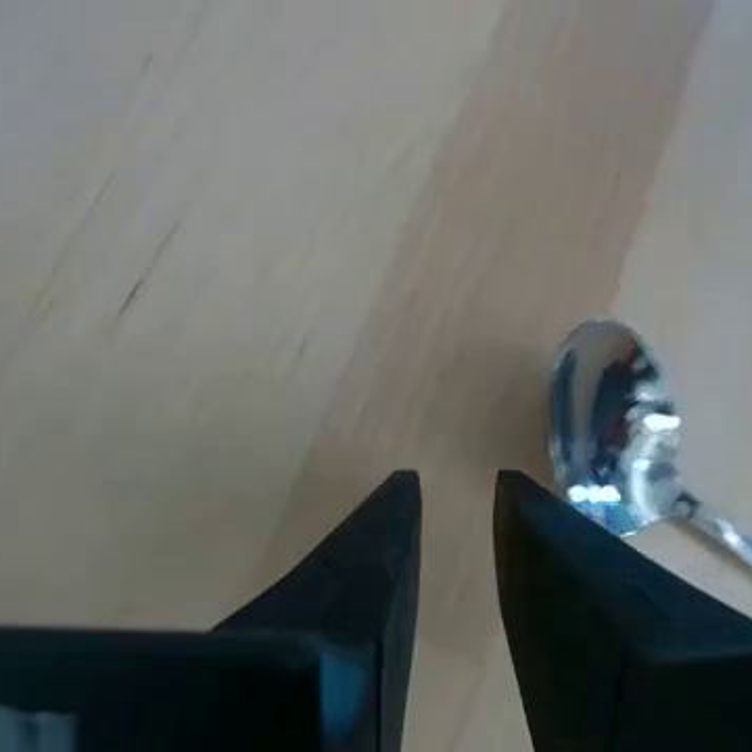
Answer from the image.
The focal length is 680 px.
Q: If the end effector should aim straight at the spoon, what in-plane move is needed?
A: Right: 26 millimeters; up: 16 millimeters.
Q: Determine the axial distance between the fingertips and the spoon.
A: About 21 millimeters.
